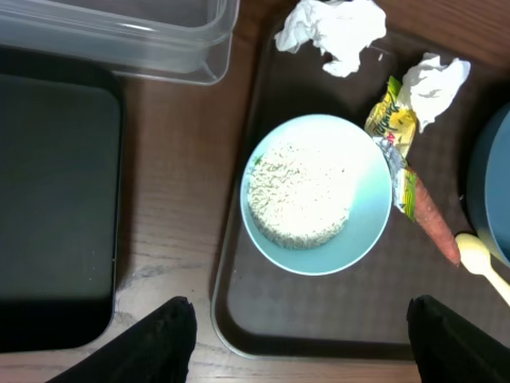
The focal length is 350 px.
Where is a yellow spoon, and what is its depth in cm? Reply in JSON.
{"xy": [474, 253], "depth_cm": 34.6}
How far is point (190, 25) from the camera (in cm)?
26.5
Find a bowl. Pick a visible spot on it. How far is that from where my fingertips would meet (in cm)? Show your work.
Where the fingertips would meet: at (295, 315), depth ~ 9.5 cm
Bowl: at (328, 259), depth ~ 27.8 cm
Forward = object depth - fingertip depth = 27.8 - 9.5 = 18.3 cm
Right of the fingertips ~ 2.5 cm
Down from the fingertips ~ 2.0 cm
Straight-line distance = sqrt(forward**2 + right**2 + down**2) = sqrt(18.3**2 + 2.5**2 + 2.0**2) = 18.6 cm
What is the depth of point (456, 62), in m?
0.318
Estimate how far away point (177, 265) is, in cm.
27.6
